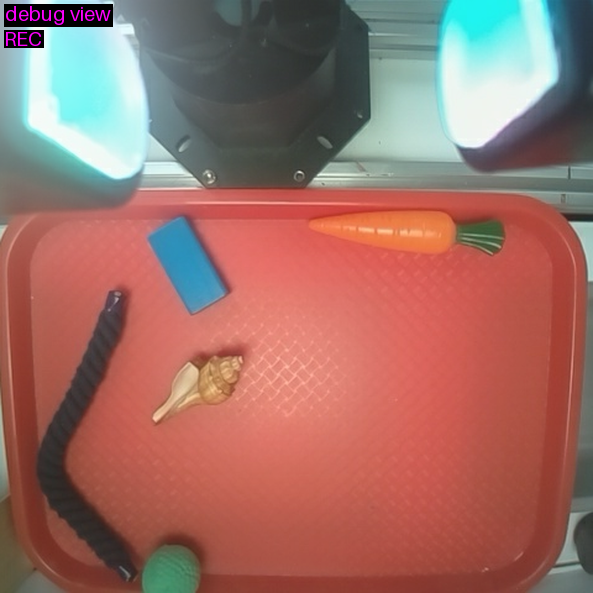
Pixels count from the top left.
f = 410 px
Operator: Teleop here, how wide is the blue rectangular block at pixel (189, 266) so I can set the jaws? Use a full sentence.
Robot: The blue rectangular block at pixel (189, 266) measures 3.2 cm across.
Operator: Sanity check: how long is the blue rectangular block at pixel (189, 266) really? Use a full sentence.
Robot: The real-world length of the blue rectangular block at pixel (189, 266) comes to approximately 6.4 cm.
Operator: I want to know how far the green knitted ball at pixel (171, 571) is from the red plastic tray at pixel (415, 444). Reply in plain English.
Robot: Straight-line distance, the green knitted ball at pixel (171, 571) to the red plastic tray at pixel (415, 444): 19.4 cm.
